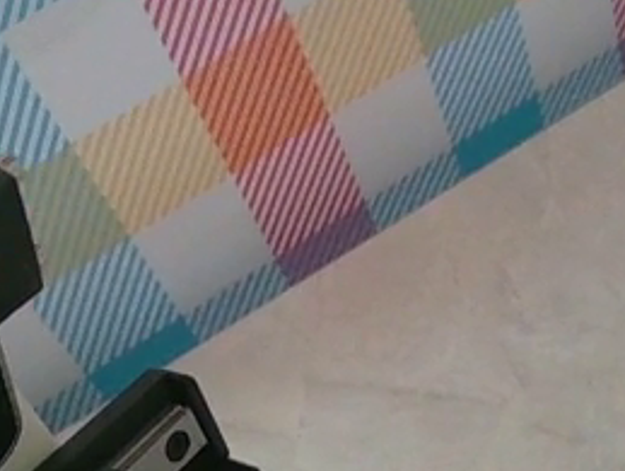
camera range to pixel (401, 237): 0.71 meters.
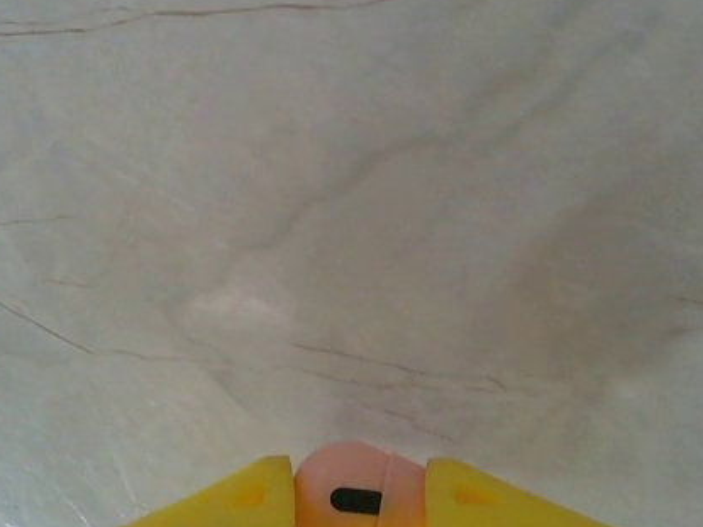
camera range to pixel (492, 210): 0.09 meters.
